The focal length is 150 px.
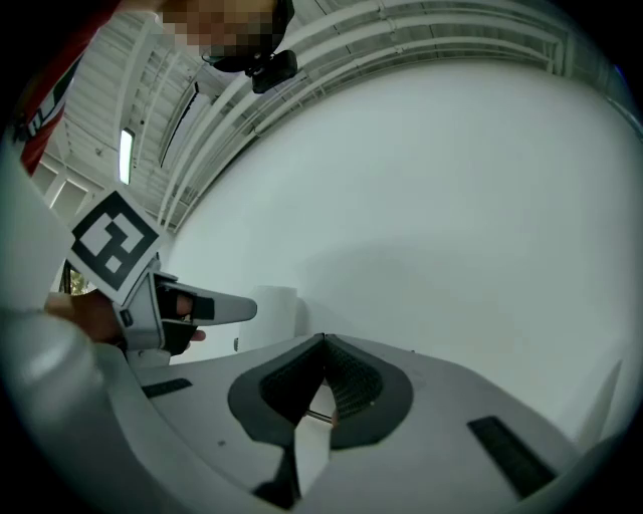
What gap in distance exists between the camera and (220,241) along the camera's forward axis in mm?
681

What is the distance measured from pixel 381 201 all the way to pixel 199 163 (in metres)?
2.059

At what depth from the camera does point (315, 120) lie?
2.144ft

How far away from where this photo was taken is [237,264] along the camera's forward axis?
0.510 metres

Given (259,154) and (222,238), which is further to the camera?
(259,154)

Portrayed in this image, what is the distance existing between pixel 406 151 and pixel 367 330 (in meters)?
0.411

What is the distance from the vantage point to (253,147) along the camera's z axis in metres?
1.063

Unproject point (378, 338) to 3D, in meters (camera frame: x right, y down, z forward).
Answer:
(0.087, 0.131, 0.217)

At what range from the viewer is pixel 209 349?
462 millimetres

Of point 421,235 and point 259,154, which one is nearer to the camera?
point 421,235

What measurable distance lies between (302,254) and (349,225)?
12.7cm

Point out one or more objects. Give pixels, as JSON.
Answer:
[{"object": "roll", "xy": [273, 313]}]

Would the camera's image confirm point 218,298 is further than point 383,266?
No

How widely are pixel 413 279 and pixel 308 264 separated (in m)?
0.211

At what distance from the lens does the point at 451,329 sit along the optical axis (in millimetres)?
167

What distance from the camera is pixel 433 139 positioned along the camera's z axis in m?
0.274

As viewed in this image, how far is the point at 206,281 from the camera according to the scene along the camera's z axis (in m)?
0.633

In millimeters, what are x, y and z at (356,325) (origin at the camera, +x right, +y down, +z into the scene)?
(56, 118, 243)
